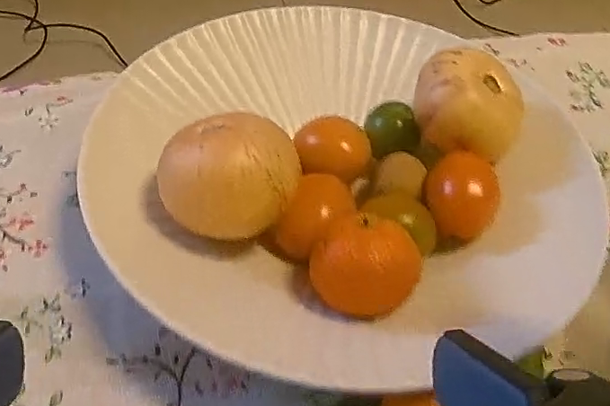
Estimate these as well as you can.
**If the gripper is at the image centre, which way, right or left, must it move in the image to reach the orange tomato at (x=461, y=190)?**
right

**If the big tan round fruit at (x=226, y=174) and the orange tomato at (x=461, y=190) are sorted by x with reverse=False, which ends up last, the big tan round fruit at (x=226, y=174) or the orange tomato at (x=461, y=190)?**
the orange tomato

